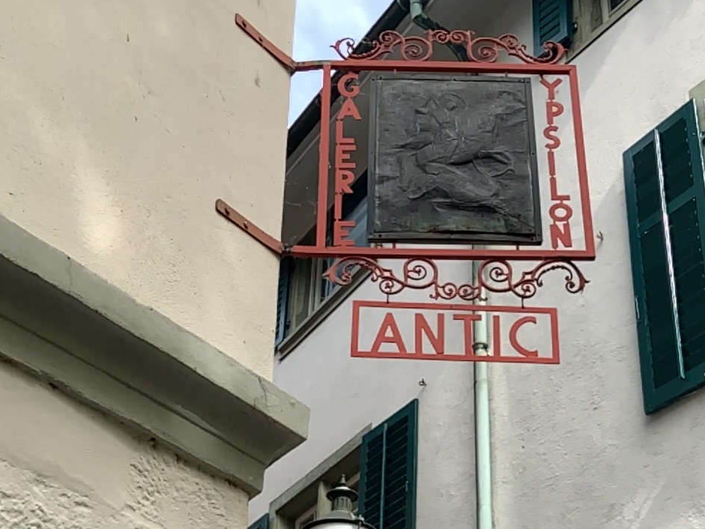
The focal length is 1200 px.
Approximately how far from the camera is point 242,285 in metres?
2.55

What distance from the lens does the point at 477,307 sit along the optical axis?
2594 mm

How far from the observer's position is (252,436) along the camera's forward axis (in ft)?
7.68

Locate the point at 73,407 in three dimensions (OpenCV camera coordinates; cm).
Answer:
(-47, 24, 205)

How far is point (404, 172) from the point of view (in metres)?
2.80

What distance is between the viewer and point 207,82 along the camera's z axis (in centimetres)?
274

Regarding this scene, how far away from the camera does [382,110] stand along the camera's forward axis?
2.94 meters

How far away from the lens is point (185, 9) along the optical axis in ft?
9.12

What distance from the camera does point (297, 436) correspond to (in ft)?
7.85

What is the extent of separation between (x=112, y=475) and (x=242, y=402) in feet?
1.09

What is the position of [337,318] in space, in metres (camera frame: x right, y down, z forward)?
(-0.03, 0.12, 2.59)

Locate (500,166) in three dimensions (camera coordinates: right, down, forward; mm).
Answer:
(343, -227, 2801)

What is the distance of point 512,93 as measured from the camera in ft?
9.73
